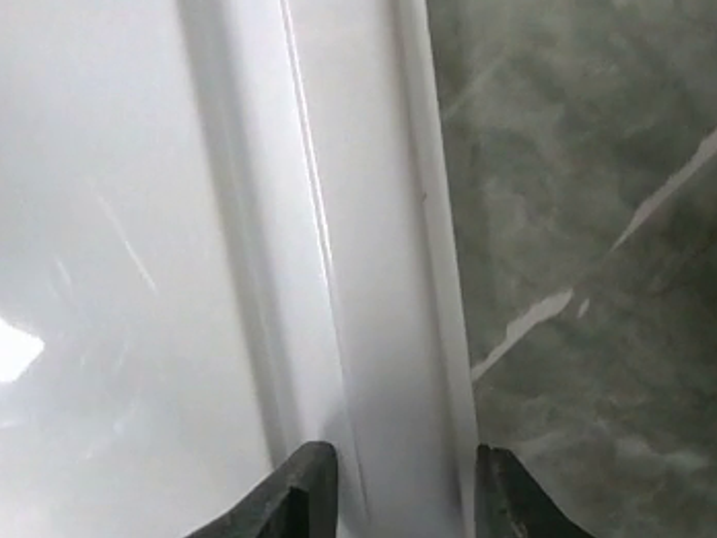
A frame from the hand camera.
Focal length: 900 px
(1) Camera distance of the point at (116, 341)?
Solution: 0.149 m.
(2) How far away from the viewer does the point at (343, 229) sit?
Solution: 0.145 m.
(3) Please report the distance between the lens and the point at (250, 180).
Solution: 0.145 m.
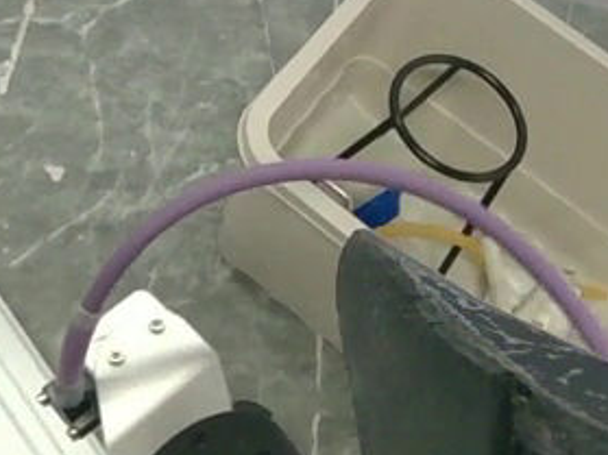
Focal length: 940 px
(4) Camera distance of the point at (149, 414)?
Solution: 0.340 m.
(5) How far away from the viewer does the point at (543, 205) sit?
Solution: 0.667 m.
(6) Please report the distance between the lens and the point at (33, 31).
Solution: 0.613 m.
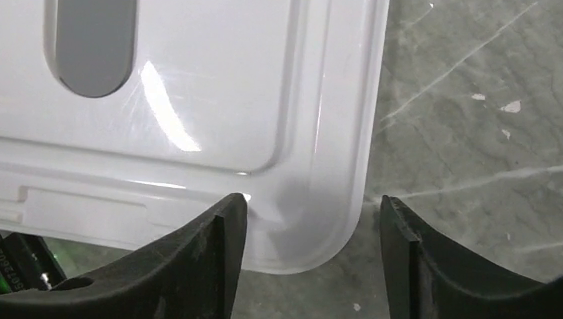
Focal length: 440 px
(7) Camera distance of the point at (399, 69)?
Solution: 0.162 m.
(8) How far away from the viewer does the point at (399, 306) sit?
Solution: 0.111 m.
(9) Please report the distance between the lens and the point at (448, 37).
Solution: 0.156 m.
